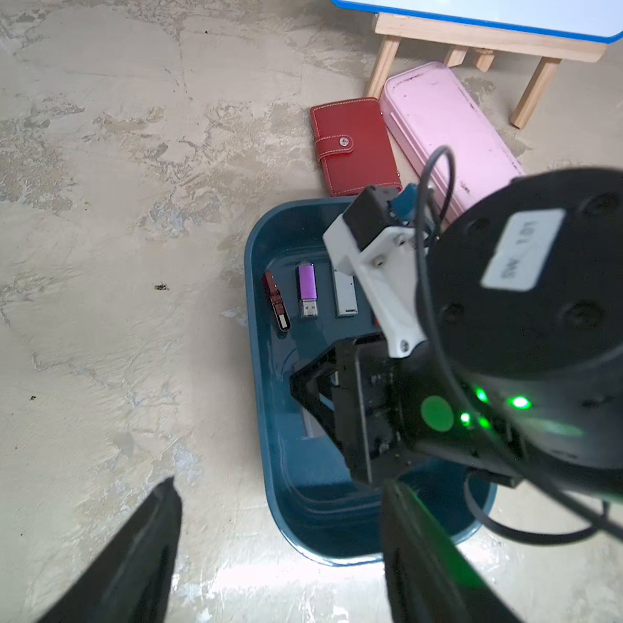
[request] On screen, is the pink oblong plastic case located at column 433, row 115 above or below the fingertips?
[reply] Above.
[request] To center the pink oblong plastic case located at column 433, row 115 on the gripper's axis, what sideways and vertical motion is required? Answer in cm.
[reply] Right: 15.1 centimeters / up: 8.8 centimeters.
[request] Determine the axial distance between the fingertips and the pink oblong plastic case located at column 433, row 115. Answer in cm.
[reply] ~34.2 centimeters.
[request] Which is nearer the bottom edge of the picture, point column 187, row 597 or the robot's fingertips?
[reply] Point column 187, row 597.
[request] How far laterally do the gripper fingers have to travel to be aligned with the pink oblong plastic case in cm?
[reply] Right: 15.1 centimeters.
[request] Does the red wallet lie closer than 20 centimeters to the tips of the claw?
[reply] No.
